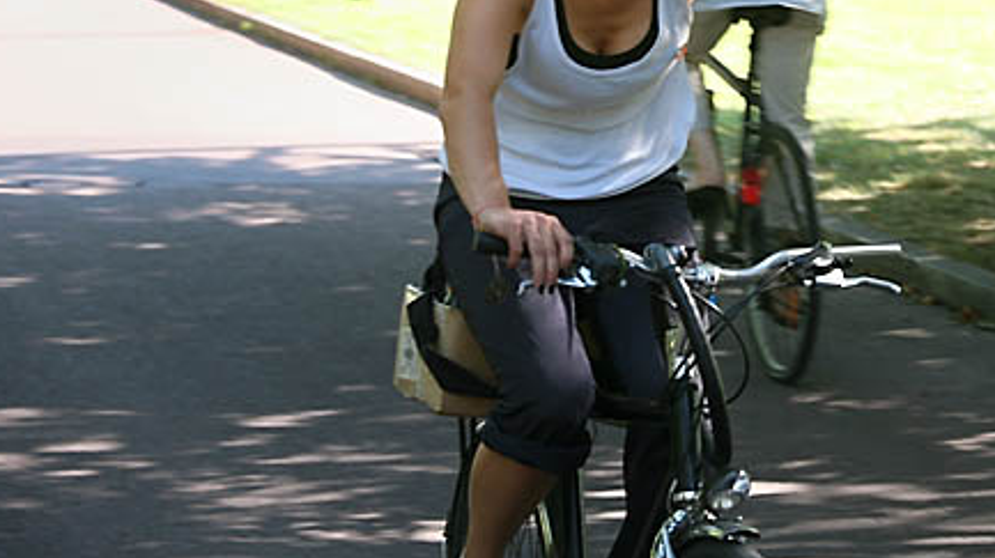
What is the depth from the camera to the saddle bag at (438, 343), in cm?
444.5
